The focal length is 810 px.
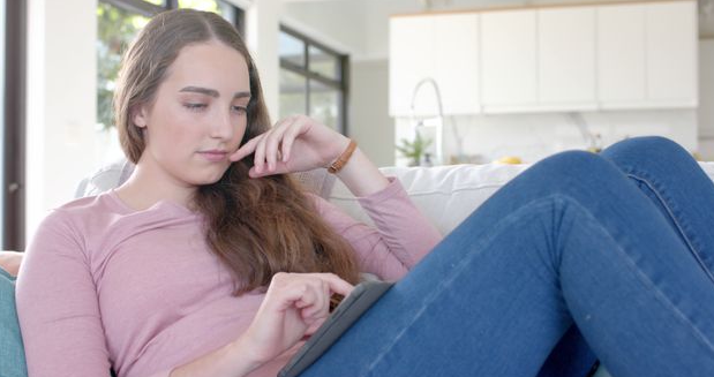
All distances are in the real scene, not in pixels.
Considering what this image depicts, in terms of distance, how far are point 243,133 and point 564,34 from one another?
18.0ft

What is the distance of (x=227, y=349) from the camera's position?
1.02m

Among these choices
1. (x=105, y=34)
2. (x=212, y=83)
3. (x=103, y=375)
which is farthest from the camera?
(x=105, y=34)

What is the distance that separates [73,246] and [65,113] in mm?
3350

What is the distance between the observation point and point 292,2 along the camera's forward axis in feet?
24.7

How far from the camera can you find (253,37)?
6842 millimetres

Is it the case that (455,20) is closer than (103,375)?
No

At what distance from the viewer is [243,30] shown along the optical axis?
685 centimetres

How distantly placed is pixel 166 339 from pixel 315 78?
7592 mm

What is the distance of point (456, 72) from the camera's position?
670cm

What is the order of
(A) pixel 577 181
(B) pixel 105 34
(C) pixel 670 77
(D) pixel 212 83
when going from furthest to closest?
(B) pixel 105 34, (C) pixel 670 77, (D) pixel 212 83, (A) pixel 577 181

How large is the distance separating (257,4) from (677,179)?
601cm

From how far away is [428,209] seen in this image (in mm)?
1659

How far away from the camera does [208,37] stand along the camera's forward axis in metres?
1.40

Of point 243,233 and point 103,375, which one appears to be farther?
point 243,233

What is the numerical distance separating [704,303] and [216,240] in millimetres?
777

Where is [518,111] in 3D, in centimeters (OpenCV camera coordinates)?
(133, -64, 665)

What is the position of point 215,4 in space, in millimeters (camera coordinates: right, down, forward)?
(-1155, -1502, 6586)

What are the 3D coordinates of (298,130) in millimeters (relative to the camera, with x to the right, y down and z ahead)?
(-103, -101, 1414)

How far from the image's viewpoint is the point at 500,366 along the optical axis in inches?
38.1

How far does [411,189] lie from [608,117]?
552 centimetres

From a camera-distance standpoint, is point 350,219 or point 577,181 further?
point 350,219

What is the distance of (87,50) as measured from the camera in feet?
14.9
